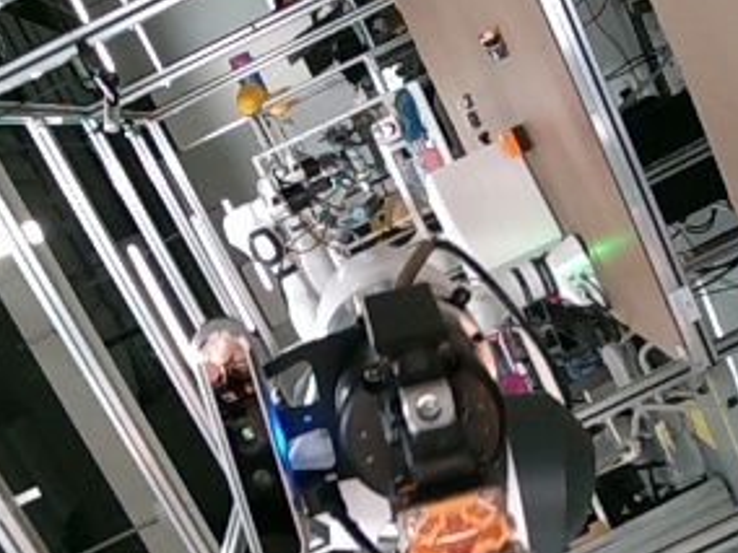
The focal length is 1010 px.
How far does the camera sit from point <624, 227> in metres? around 2.17 m
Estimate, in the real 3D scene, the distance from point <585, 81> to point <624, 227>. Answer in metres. around 0.33 m
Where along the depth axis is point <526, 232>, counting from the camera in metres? around 2.81 m
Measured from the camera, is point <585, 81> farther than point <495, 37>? no
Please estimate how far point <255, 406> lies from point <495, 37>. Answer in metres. around 2.27 m
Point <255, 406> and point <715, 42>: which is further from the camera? point <715, 42>
